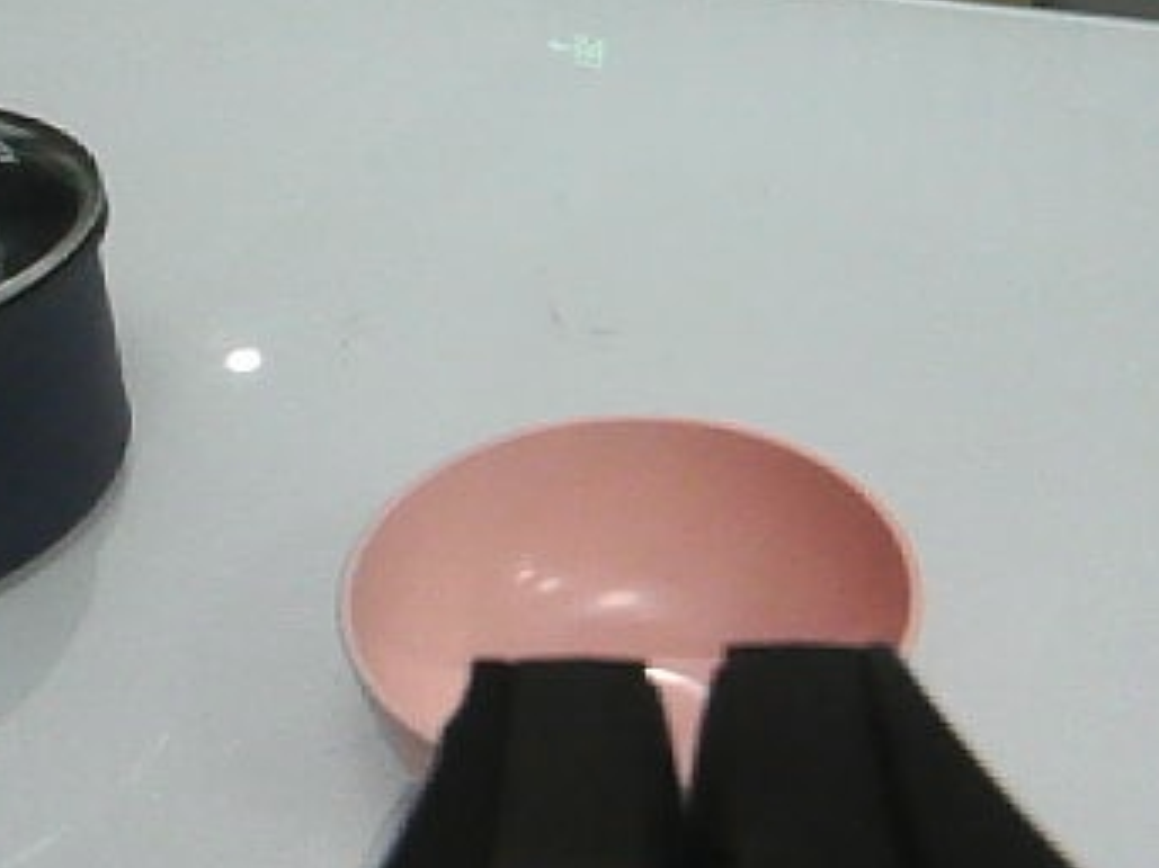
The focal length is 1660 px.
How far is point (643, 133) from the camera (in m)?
0.743
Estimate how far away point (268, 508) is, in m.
0.505
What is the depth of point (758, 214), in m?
0.673
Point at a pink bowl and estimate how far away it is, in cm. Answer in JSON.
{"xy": [630, 558], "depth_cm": 44.0}
